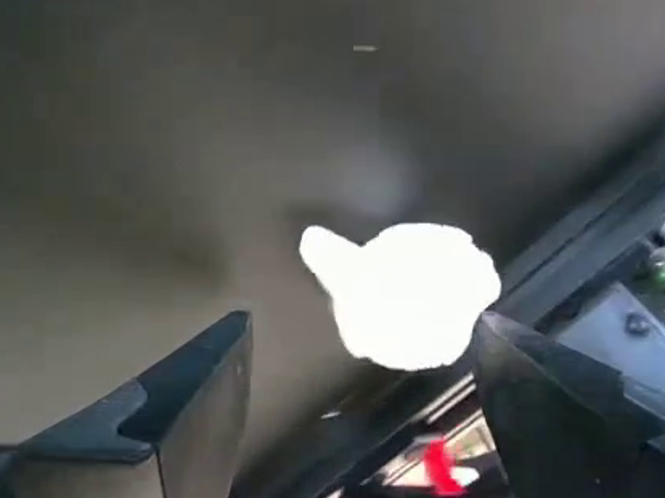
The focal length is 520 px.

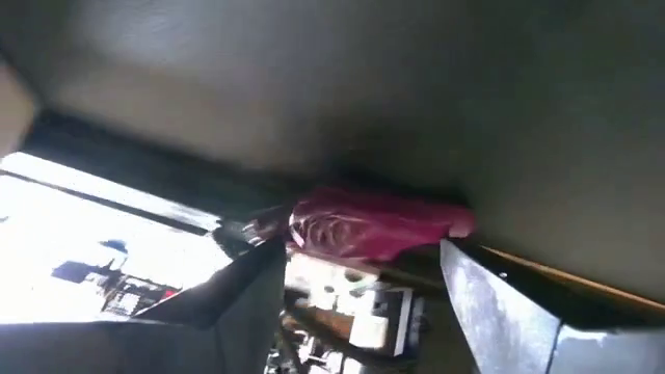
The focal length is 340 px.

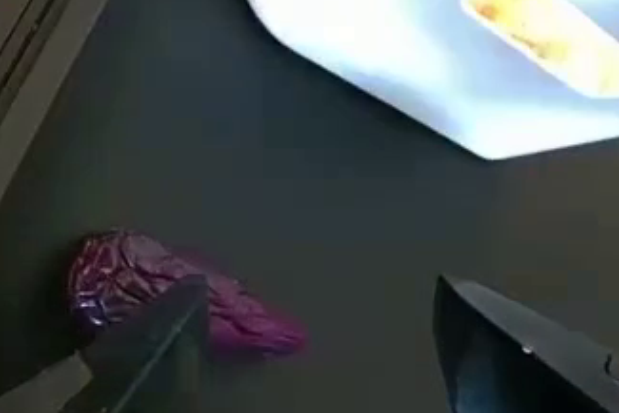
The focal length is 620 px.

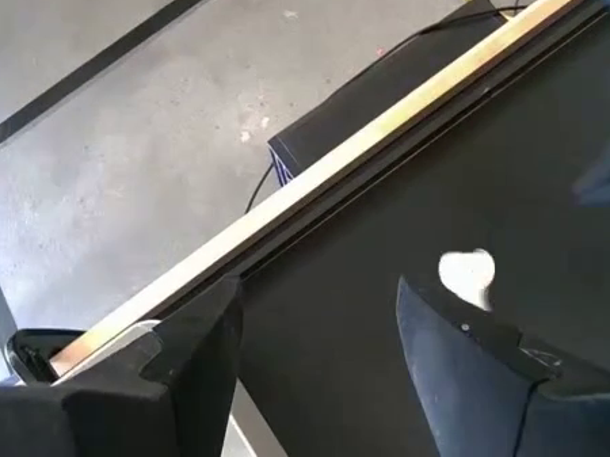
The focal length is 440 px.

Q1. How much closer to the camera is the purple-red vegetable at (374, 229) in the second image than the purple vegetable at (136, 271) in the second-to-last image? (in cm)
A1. 2.9

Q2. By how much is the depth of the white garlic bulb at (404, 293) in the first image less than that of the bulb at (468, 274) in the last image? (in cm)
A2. 18.1

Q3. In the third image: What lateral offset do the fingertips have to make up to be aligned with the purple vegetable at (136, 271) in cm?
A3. 3.8 to the left

